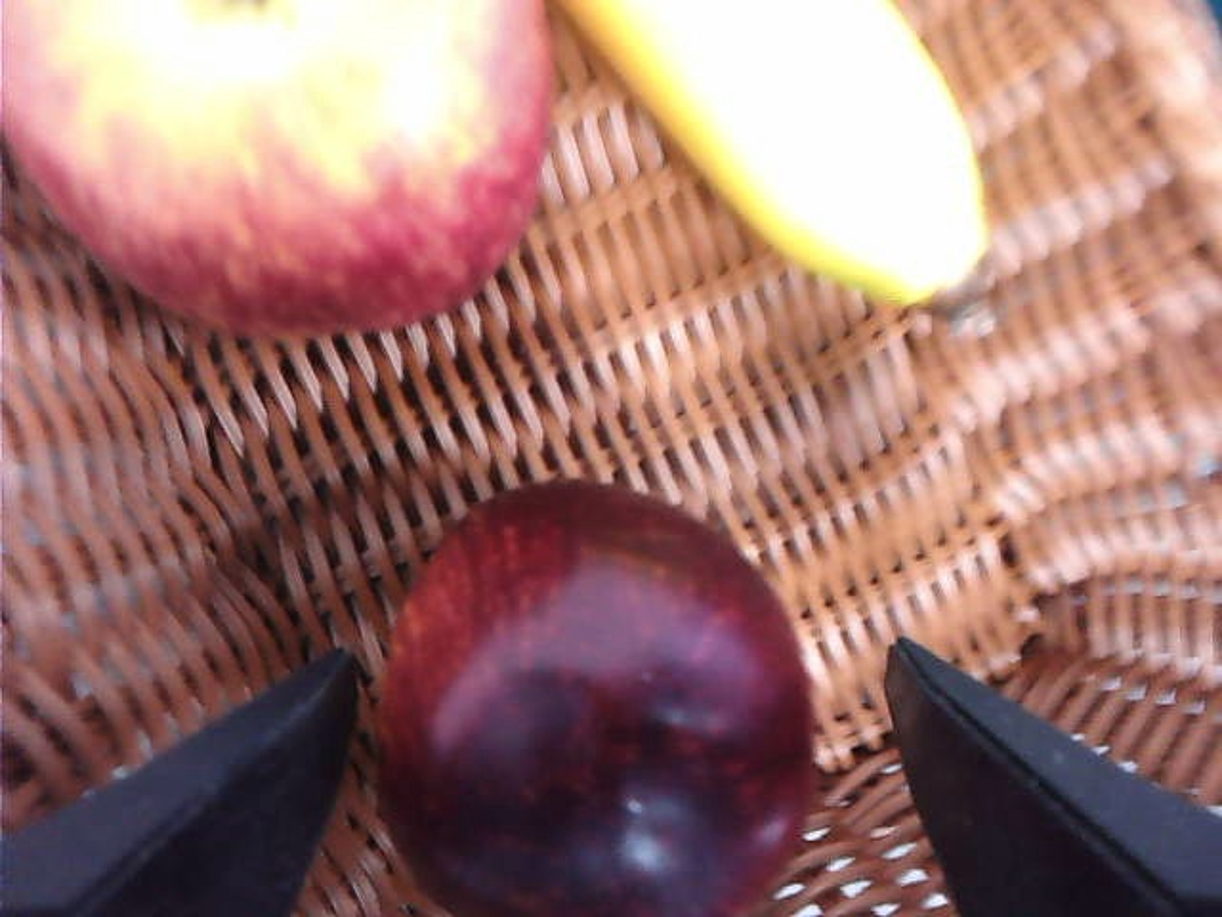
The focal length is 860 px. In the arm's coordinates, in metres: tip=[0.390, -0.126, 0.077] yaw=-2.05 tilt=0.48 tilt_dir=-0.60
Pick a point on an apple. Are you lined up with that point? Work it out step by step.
Apple: pixel (291, 167)
Going straight down, the gripper lands at: (632, 667)
Offset right in the picture ≈ -0.040 m
Offset up in the picture ≈ 0.060 m
Picture right, in the arm's axes = (cos(yaw), sin(yaw)) = (cos(-2.05), sin(-2.05)) = (-0.461, -0.887)
Picture up, in the arm's axes = (-sin(yaw), cos(yaw)) = (0.887, -0.461)
Move = offset right · picture right + offset up · picture up = -0.040 · (-0.461, -0.887) + 0.060 · (0.887, -0.461) = (0.072, 0.008) m
New position = tip + move = (0.390, -0.126) + (0.072, 0.008) = (0.462, -0.118) m
Distance to move = √(0.072² + 0.008²) = 0.072 m
Lined up (within 0.02 m)? 0.072 ≥ 0.02, so no
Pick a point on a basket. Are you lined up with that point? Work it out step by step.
Basket: pixel (999, 495)
Going straight down, the gripper lands at: (632, 667)
Offset right in the picture ≈ 0.075 m
Offset up in the picture ≈ 0.028 m
Picture right, in the arm's axes = (cos(yaw), sin(yaw)) = (cos(-2.05), sin(-2.05)) = (-0.461, -0.887)
Picture up, in the arm's axes = (-sin(yaw), cos(yaw)) = (0.887, -0.461)
Move = offset right · picture right + offset up · picture up = 0.075 · (-0.461, -0.887) + 0.028 · (0.887, -0.461) = (-0.010, -0.079) m
New position = tip + move = (0.390, -0.126) + (-0.010, -0.079) = (0.380, -0.205) m
Distance to move = √((-0.010)² + (-0.079)²) = 0.080 m
Lined up (within 0.02 m)? 0.080 ≥ 0.02, so no
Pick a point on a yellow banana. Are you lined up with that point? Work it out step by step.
Yellow banana: pixel (812, 106)
Going straight down, the gripper lands at: (632, 667)
Offset right in the picture ≈ 0.027 m
Offset up in the picture ≈ 0.083 m
Picture right, in the arm's axes = (cos(yaw), sin(yaw)) = (cos(-2.05), sin(-2.05)) = (-0.461, -0.887)
Picture up, in the arm's axes = (-sin(yaw), cos(yaw)) = (0.887, -0.461)
Move = offset right · picture right + offset up · picture up = 0.027 · (-0.461, -0.887) + 0.083 · (0.887, -0.461) = (0.061, -0.062) m
New position = tip + move = (0.390, -0.126) + (0.061, -0.062) = (0.451, -0.188) m
Distance to move = √(0.061² + (-0.062)²) = 0.087 m
Lined up (within 0.02 m)? 0.087 ≥ 0.02, so no
